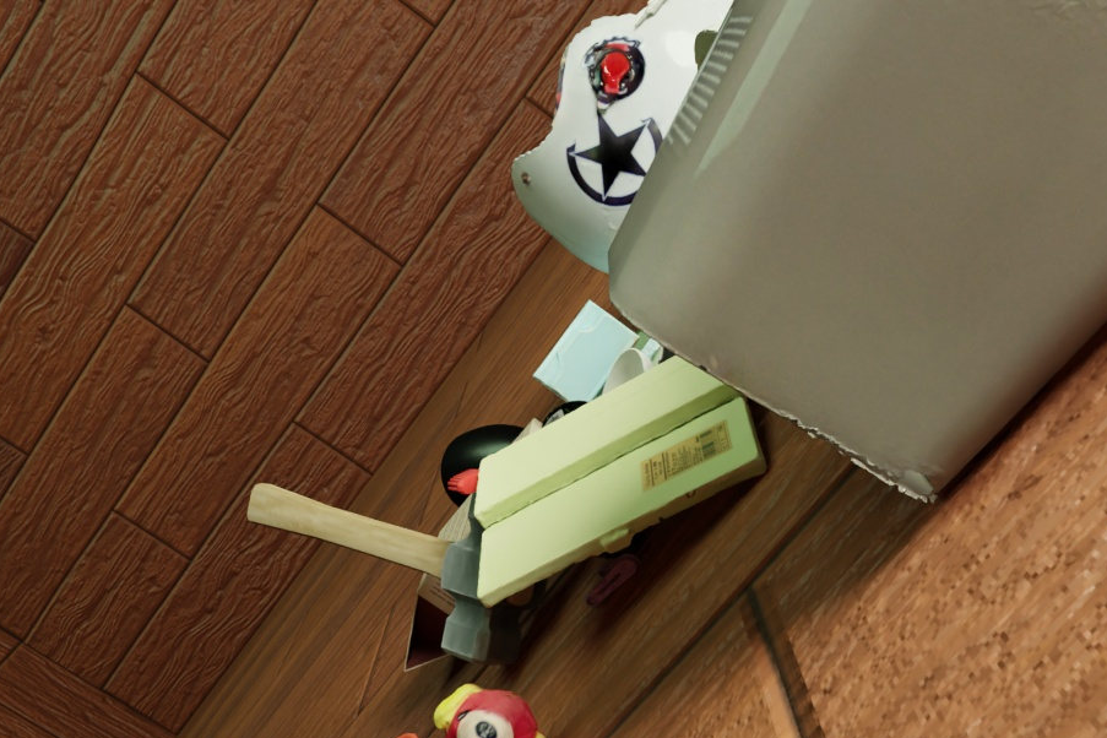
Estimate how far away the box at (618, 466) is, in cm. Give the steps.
Edge pixels: (480, 543), (743, 401)
True span ≈ 18.0 cm
Apparent span = √((743 − 480)² + (543 − 401)²) = 299 px
Focal length ≈ 1120 px
Depth = focal length × true span / apparent span = 1120 × 18.0 / 299 = 67.4 cm
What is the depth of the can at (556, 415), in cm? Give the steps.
Edge pixels: (561, 402), (629, 555)
True span ≈ 11.2 cm
Apparent span = √((629 − 561)² + (555 − 402)²) = 167 px
Depth = focal length × true span / apparent span = 1120 × 11.2 / 167 = 75.1 cm
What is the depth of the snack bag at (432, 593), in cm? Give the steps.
Edge pixels: (506, 424), (463, 659)
True span ≈ 19.2 cm
Apparent span = √((506 − 463)² + (659 − 424)²) = 239 px
Depth = focal length × true span / apparent span = 1120 × 19.2 / 239 = 90.0 cm
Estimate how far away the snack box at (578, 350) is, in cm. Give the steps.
Edge pixels: (615, 317), (558, 396)
True span ≈ 8.1 cm
Apparent span = √((615 − 558)² + (396 − 317)²) = 97 px
Depth = focal length × true span / apparent span = 1120 × 8.1 / 97 = 93.5 cm
